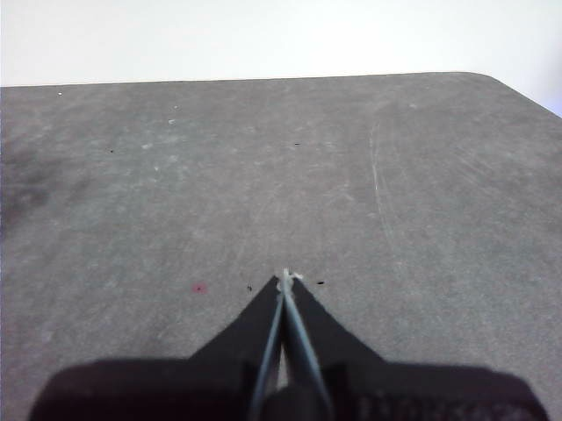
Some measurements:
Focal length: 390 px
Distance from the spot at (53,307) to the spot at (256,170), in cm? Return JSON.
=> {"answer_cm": 23.8}
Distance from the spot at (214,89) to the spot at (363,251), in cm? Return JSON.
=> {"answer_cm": 47.1}
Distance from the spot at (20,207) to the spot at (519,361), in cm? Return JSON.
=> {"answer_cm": 43.4}
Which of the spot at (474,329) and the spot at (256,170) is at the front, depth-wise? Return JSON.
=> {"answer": "spot at (474,329)"}
